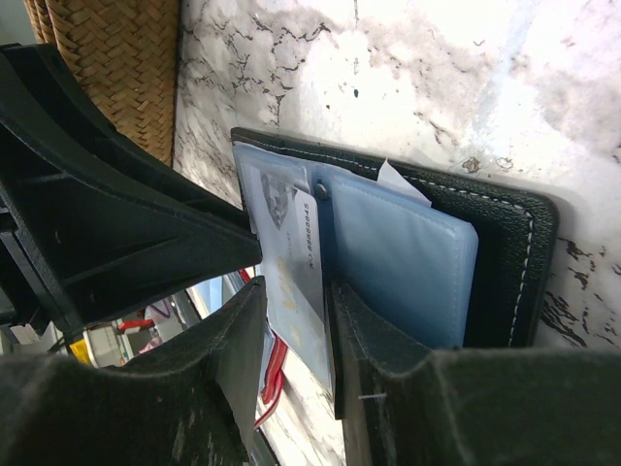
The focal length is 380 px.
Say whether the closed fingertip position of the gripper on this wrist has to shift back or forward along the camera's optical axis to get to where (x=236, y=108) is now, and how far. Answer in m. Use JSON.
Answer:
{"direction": "forward", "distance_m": 0.037}

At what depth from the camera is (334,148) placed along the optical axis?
0.13m

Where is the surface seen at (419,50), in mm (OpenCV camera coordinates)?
(25, -44, 90)

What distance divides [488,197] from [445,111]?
23 mm

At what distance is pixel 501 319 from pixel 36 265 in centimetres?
15.2

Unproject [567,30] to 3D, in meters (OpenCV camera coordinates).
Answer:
(0.043, -0.035, 0.065)

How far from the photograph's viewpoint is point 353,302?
0.11 meters

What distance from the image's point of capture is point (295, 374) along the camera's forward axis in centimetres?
23.4

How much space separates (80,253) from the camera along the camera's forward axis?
15.0cm

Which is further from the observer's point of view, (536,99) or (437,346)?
(437,346)

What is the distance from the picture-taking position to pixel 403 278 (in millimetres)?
104

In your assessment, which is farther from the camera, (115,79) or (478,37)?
(115,79)

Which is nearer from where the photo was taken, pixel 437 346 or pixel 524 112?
pixel 524 112

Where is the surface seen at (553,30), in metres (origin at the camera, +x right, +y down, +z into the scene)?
(0.042, -0.036, 0.066)

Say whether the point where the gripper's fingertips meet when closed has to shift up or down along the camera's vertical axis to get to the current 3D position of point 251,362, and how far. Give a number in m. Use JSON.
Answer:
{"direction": "down", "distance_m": 0.019}

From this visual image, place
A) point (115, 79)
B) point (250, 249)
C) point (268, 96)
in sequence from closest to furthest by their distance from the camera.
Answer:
point (268, 96) < point (250, 249) < point (115, 79)

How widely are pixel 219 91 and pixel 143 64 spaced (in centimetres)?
5.9

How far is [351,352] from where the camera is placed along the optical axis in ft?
0.26

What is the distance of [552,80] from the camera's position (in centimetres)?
6.9

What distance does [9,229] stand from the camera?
128 mm

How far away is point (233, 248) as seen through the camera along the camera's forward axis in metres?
0.17

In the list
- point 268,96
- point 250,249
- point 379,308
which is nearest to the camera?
point 379,308

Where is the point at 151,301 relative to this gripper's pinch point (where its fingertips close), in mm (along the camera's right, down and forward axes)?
(-65, 9, 17)

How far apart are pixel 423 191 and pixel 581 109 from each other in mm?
38

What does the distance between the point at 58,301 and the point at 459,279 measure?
0.14 meters

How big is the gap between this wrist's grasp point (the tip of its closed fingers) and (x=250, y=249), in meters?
0.04

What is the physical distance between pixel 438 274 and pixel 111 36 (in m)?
0.20
